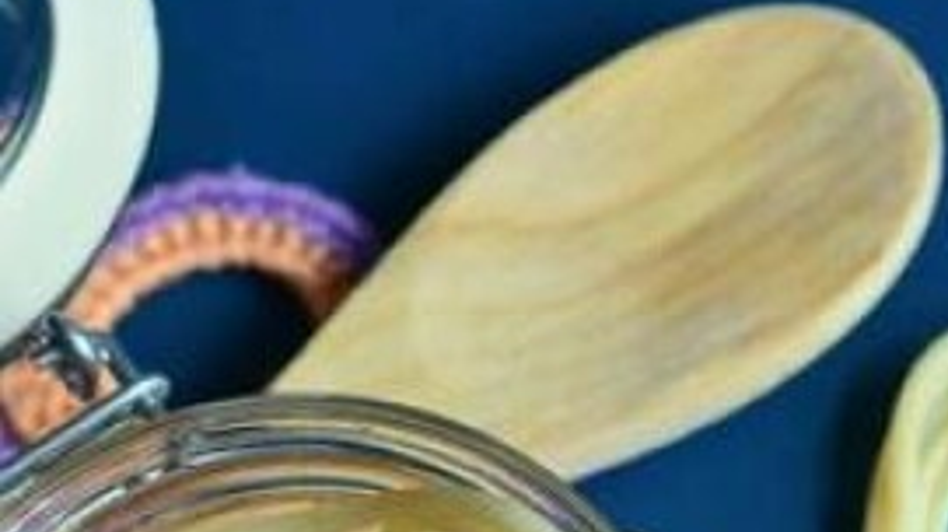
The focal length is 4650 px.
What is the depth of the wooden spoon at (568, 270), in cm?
62.7
